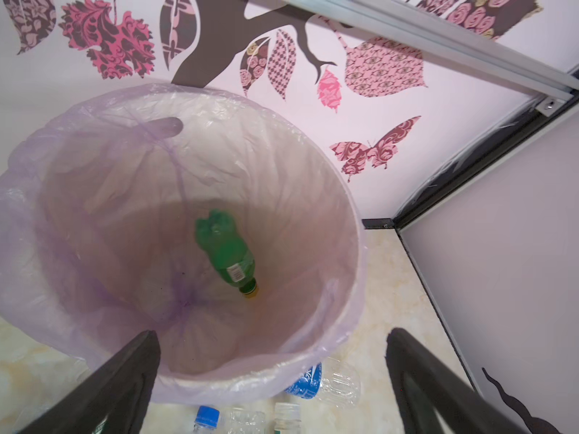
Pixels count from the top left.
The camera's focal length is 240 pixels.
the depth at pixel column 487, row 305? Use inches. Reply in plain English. Relative to the camera, pixel column 487, row 305 sits at a depth of 23.6 in.
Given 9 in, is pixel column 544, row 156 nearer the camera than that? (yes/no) No.
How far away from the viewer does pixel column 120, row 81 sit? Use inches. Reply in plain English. Pixel column 120, row 81 lies at roughly 10.9 in from the camera.
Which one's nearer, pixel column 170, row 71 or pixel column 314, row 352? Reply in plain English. Between pixel column 170, row 71 and pixel column 314, row 352, the one that comes first in depth is pixel column 314, row 352.
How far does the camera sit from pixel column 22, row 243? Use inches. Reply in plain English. Measured from the camera, pixel column 22, row 243 is 5.0 in away.
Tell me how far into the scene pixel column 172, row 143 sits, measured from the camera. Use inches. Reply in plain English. Pixel column 172, row 143 sits 11.1 in from the camera.
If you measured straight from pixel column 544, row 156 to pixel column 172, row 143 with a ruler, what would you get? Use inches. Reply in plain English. A string stretched from pixel column 544, row 156 to pixel column 172, row 143 would measure 26.7 in.
